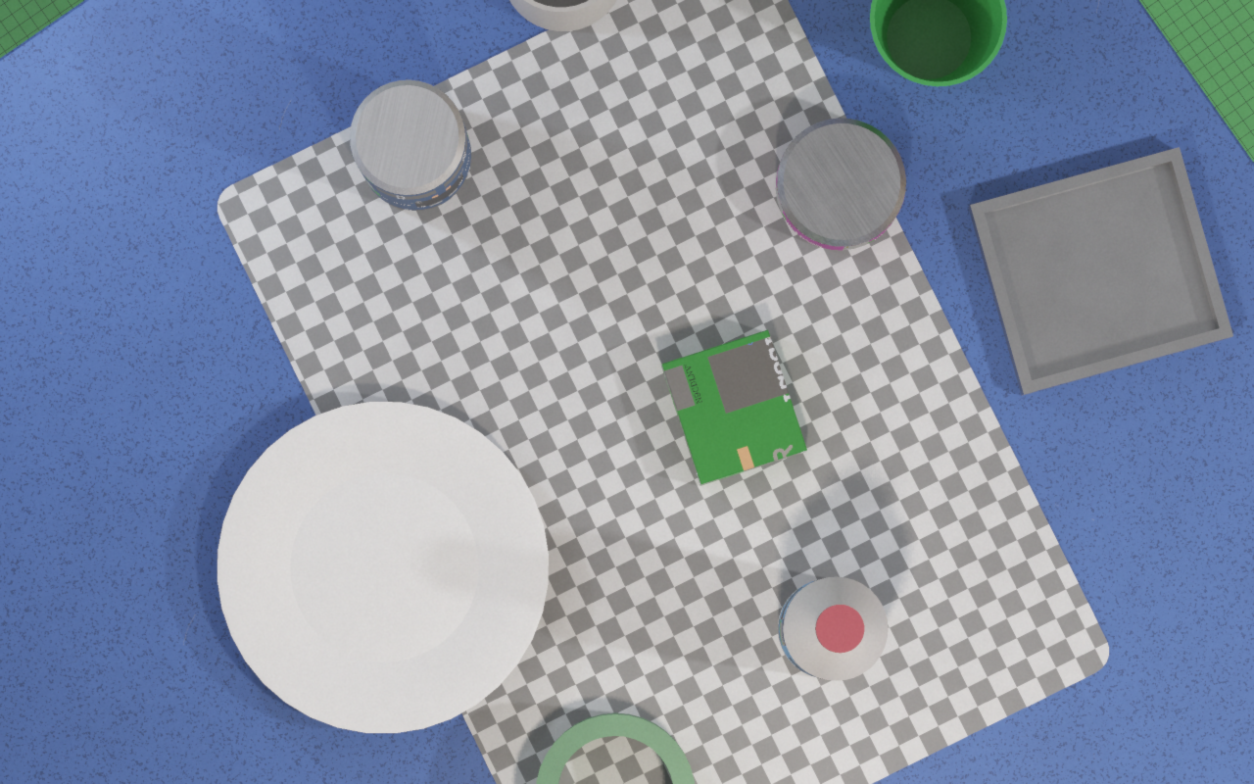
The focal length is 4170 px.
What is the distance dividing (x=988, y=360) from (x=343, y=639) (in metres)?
0.465

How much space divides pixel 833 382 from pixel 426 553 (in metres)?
0.292

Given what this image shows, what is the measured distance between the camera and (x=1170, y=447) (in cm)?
276.2

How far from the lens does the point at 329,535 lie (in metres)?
2.754

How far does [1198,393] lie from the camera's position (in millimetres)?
2764

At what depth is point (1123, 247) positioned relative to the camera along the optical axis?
9.076ft

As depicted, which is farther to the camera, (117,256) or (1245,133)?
(1245,133)

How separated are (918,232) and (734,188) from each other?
0.126 metres

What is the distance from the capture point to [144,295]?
2.769 meters

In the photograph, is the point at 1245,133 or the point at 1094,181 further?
the point at 1245,133

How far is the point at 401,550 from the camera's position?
2.753 metres

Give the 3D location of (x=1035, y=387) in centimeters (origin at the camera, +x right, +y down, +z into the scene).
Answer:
(26.9, -0.3, 274.6)

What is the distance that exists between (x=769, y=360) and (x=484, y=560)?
230mm

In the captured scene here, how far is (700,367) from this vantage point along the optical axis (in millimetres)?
2735

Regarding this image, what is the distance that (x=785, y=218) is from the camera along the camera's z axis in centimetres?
275.6

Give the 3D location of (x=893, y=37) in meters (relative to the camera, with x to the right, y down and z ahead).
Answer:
(0.178, -0.236, 2.774)
